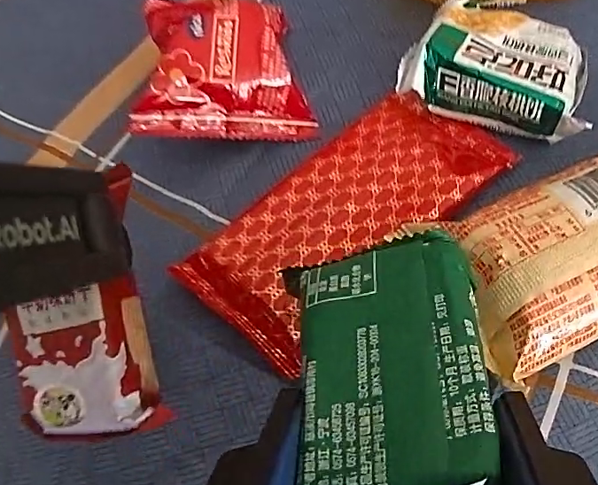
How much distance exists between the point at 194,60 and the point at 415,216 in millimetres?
101

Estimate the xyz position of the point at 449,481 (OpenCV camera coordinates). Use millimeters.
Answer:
(28, 46, 94)

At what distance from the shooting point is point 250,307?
17.6 centimetres

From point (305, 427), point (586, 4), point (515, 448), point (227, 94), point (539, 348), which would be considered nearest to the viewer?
point (515, 448)

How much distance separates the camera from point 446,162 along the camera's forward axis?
0.192 metres

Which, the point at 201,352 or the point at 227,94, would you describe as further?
the point at 227,94

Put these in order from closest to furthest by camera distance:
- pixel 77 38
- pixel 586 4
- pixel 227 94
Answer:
1. pixel 227 94
2. pixel 586 4
3. pixel 77 38

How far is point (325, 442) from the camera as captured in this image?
0.349ft

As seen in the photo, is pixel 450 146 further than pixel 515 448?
Yes

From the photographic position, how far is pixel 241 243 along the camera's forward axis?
0.188m

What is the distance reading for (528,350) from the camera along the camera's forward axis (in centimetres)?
13.9

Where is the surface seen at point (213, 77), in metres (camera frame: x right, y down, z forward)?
(-0.033, -0.062, 0.198)

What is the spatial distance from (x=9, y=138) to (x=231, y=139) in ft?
0.434

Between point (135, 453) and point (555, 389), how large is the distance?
139mm

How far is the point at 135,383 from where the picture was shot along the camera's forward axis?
0.493 feet

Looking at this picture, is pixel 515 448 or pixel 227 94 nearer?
pixel 515 448

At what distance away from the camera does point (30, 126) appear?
25.7 cm

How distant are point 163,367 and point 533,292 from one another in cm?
12.3

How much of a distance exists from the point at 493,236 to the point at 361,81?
10.6 cm

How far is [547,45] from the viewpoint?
0.621 ft

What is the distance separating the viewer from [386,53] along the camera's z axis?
23.2 cm

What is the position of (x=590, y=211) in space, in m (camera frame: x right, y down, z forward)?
(0.088, -0.010, 0.148)
